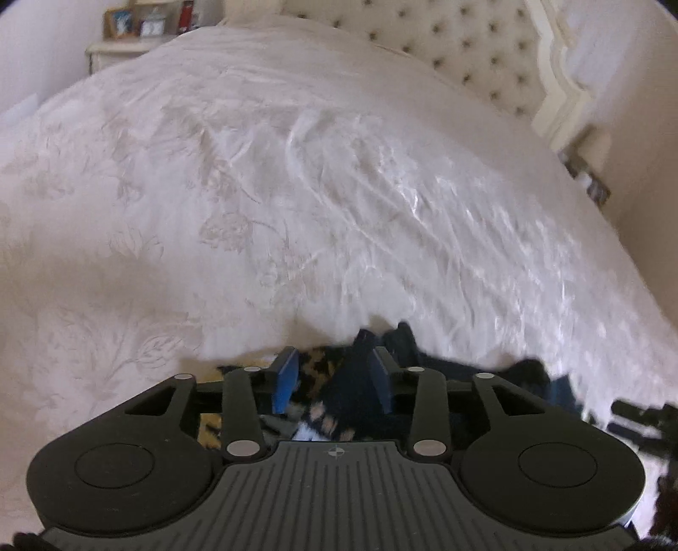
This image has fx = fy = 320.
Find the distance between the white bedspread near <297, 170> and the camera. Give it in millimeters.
395
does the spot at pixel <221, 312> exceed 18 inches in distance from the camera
no
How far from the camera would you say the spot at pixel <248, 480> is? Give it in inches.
2.0
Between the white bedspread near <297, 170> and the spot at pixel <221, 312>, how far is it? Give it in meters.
0.238
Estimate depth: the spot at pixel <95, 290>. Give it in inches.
7.9
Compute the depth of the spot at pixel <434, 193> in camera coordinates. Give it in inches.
19.4
